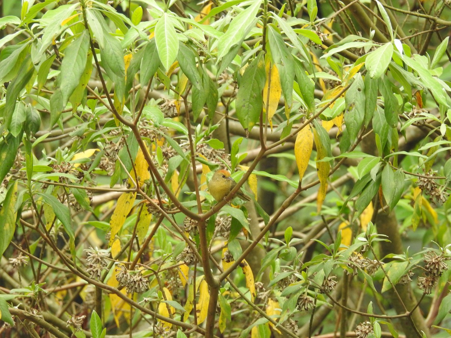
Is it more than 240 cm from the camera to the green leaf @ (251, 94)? no
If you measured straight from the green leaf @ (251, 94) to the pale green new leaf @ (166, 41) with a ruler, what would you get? 20 cm
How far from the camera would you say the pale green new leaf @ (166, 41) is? 130 cm
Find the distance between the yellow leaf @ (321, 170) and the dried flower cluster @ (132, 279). 48 cm
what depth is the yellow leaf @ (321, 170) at 162 cm
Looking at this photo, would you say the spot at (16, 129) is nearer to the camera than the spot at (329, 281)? yes
